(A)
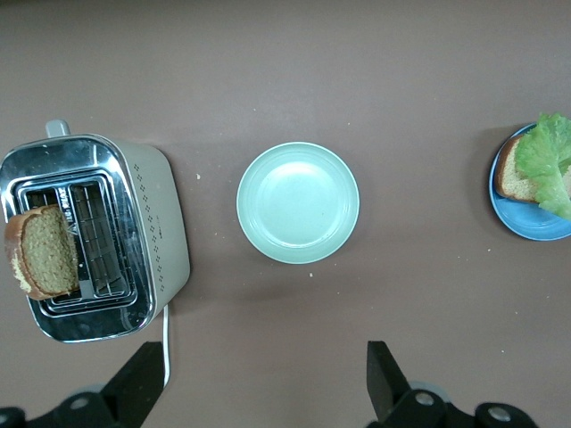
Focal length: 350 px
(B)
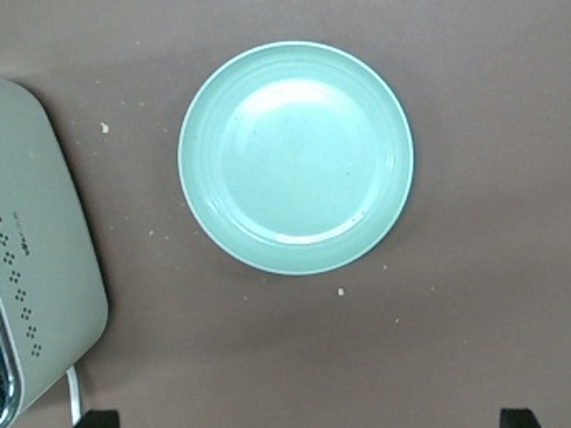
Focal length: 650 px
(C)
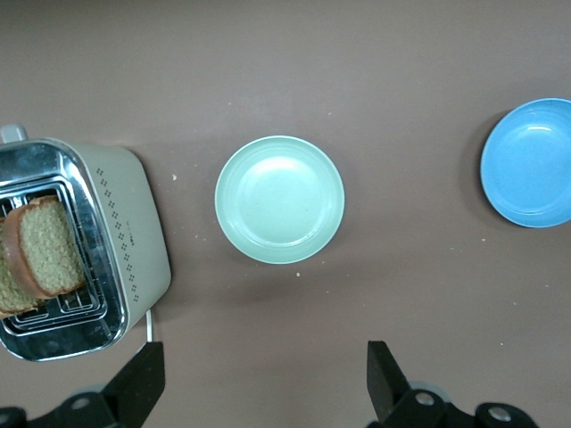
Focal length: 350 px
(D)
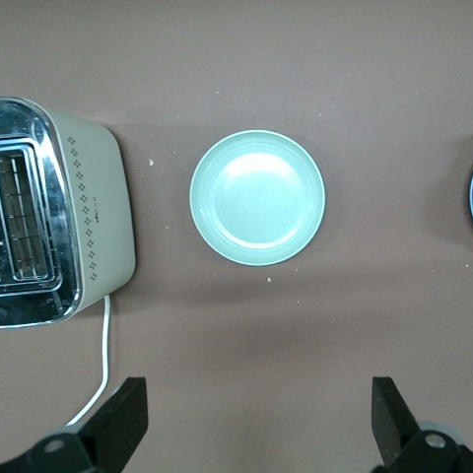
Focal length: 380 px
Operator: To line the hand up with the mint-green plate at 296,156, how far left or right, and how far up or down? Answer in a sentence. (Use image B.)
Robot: The planar move that aligns the end effector with the mint-green plate at 296,156 is 39 millimeters to the left and 47 millimeters up.
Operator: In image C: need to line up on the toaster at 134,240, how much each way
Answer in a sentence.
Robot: To aim the arm at the toaster at 134,240, jog it 189 millimeters to the left and 7 millimeters up.
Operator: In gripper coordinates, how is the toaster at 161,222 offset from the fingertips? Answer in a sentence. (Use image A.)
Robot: Getting the fingertips onto the toaster at 161,222 requires moving 165 millimeters to the left, 28 millimeters up and 314 millimeters forward.
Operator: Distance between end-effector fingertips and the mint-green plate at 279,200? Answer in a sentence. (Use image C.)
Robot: The distance separating the mint-green plate at 279,200 from the fingertips is 398 millimeters.
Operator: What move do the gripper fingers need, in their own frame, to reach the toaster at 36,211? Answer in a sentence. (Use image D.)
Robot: The end effector reaches the toaster at 36,211 with its fingertips after moving 257 millimeters to the left, 72 millimeters up and 250 millimeters forward.
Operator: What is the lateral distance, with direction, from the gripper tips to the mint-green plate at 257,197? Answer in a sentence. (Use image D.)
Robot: The horizontal offset in the image from the tool tip to the mint-green plate at 257,197 is 32 millimeters to the left.
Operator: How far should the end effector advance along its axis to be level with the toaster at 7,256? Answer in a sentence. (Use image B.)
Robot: Measured along the approach axis, the fingertips are short of the toaster at 7,256 by 265 millimeters.
